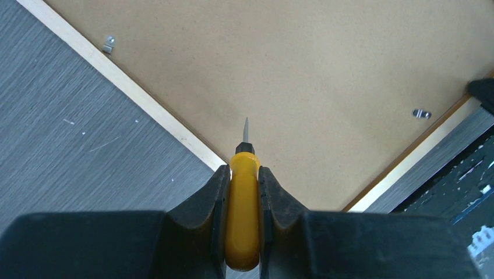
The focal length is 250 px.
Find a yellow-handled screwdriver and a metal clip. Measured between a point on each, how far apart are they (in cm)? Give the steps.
Yellow-handled screwdriver: at (242, 218), depth: about 10.4 cm
Metal clip: at (419, 113), depth: about 28.1 cm
Difference in the image plane: about 20.6 cm
Depth difference = 28.1 - 10.4 = 17.7 cm
Distance = sqrt(difference in the image plane^2 + depth difference^2) = sqrt(20.6^2 + 17.7^2) = 27.2 cm
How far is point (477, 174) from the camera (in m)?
0.305
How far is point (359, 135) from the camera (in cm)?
28.1
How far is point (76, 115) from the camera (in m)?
0.252
